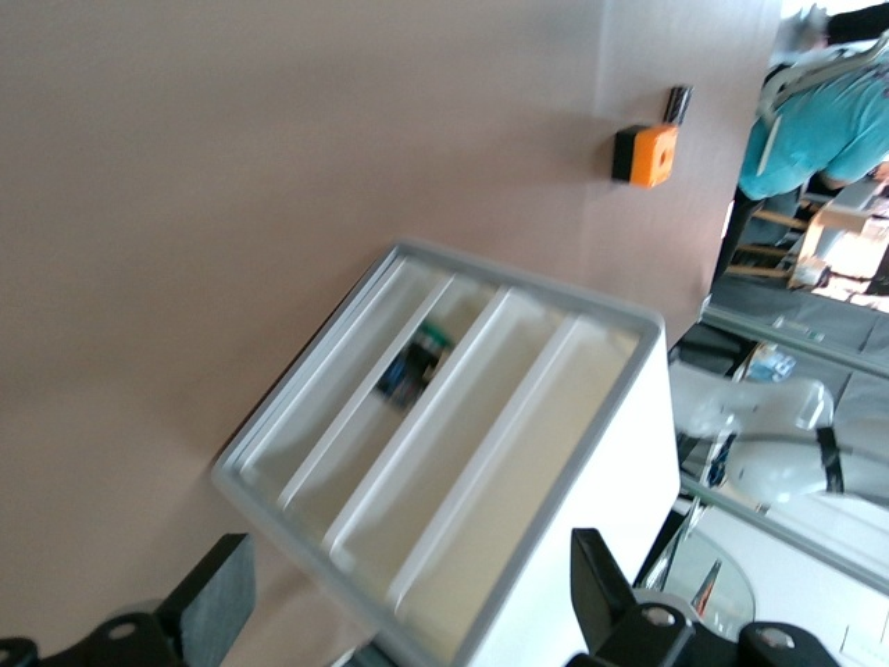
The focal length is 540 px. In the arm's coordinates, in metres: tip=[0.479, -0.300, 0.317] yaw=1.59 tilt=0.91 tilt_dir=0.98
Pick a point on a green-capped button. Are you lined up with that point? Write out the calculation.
Green-capped button: at (421, 355)
Where the gripper would land if it went straight down: (79, 261)
Offset right in the picture ≈ 0.202 m
Offset up in the picture ≈ -0.124 m
Picture right, in the arm's axes = (cos(yaw), sin(yaw)) = (cos(1.59), sin(1.59)) = (-0.019, 1.000)
Picture up, in the arm's axes = (-sin(yaw), cos(yaw)) = (-1.000, -0.019)
Move = offset right * picture right + offset up * picture up = 0.202 * (-0.019, 1.000) + (-0.124) * (-1.000, -0.019) = (0.120, 0.204) m
Target = tip + move = (0.479, -0.300) + (0.120, 0.204) = (0.599, -0.096) m
Length of the move = sqrt(0.120^2 + 0.204^2) = 0.237 m
Lined up (within 0.02 m)? 0.237 >= 0.02, so no
